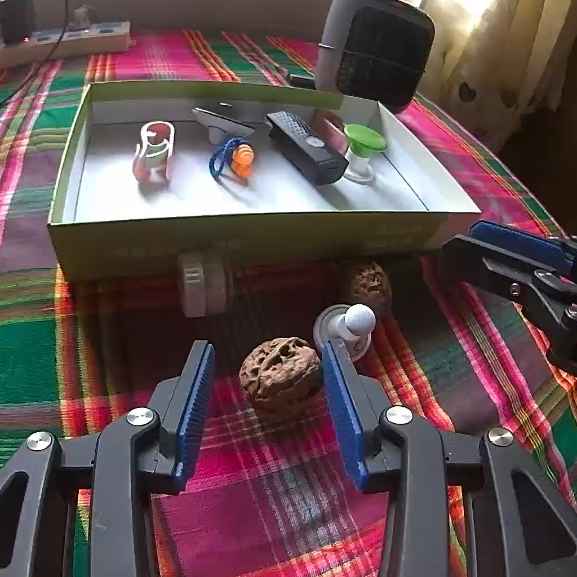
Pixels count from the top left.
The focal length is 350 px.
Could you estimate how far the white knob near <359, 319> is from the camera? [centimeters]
Roughly 12.8 cm from the viewpoint.
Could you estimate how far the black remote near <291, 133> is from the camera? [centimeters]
Roughly 22.3 cm from the viewpoint.
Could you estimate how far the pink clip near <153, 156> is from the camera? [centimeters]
Roughly 18.6 cm from the viewpoint.
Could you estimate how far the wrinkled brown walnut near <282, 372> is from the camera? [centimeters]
Roughly 11.3 cm from the viewpoint.
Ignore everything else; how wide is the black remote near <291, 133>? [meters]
Around 0.026 m across.
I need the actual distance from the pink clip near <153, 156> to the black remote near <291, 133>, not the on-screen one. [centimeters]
Just about 9.3 cm.
